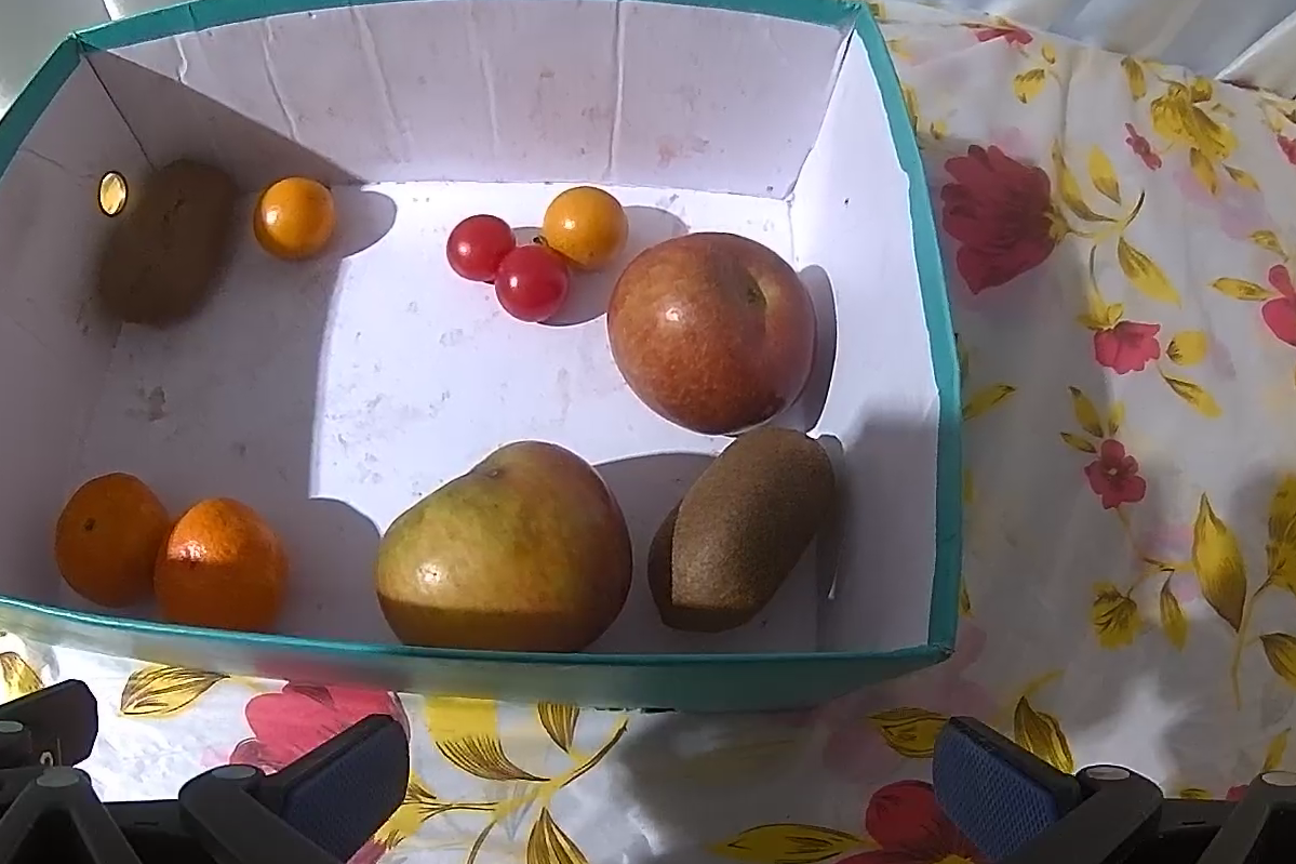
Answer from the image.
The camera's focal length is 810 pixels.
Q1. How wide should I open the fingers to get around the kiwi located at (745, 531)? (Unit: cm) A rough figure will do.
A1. about 4 cm

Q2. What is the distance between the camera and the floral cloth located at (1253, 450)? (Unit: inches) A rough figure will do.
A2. about 12 in

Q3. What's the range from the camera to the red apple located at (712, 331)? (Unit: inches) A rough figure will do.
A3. about 9 in

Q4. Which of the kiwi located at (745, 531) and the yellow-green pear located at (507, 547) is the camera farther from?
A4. the kiwi

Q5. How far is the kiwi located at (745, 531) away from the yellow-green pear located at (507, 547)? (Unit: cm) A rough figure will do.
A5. about 7 cm

